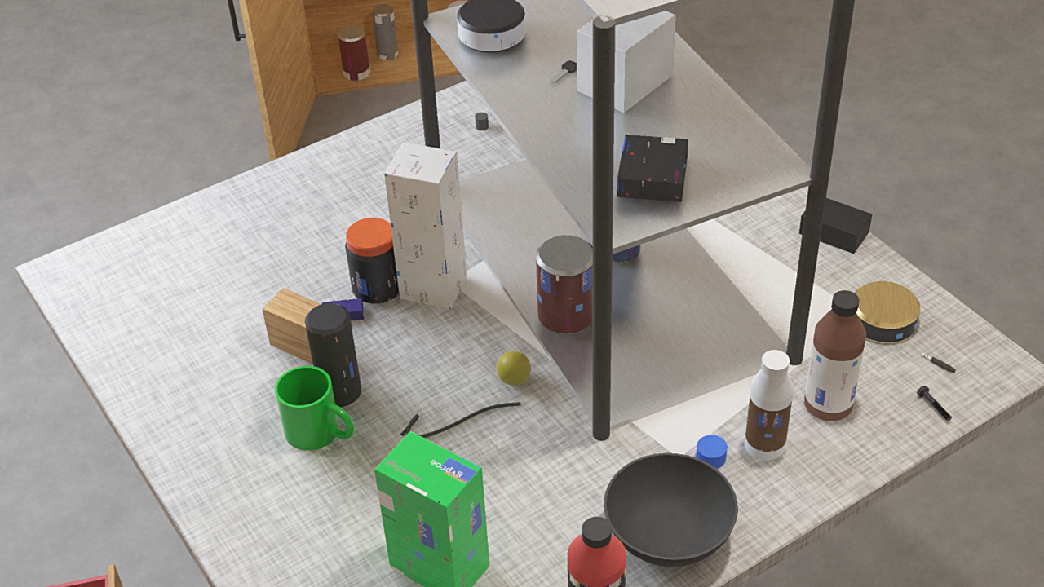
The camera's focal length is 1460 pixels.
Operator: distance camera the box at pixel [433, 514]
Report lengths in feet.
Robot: 4.9 feet.
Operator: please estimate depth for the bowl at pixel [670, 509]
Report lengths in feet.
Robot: 5.4 feet.
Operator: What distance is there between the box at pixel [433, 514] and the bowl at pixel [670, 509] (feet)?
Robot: 1.0 feet.
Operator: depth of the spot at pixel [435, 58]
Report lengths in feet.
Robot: 11.9 feet.
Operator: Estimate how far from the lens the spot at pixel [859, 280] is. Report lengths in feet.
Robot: 6.3 feet.
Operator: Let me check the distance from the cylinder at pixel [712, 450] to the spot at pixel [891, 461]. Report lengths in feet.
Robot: 0.7 feet.
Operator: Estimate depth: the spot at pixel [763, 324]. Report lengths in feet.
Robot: 6.1 feet.
